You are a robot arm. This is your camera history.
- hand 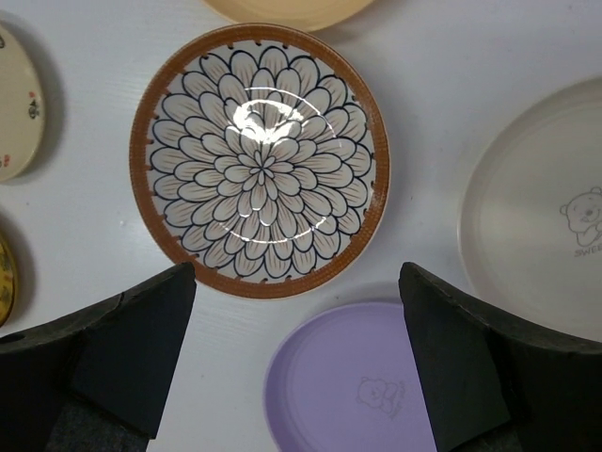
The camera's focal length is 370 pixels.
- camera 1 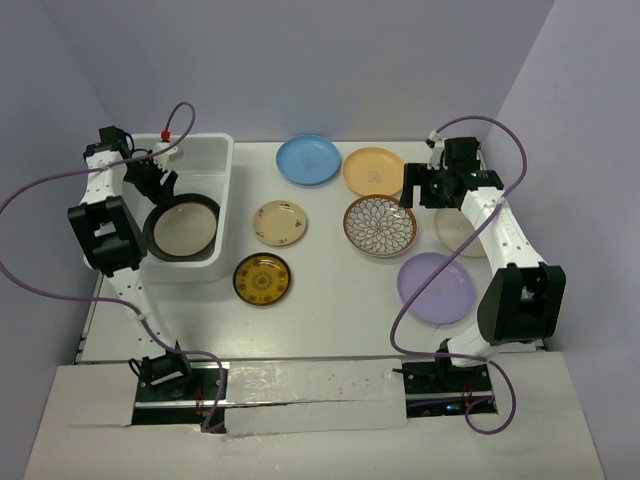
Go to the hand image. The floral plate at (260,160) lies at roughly 302 mm from the camera.
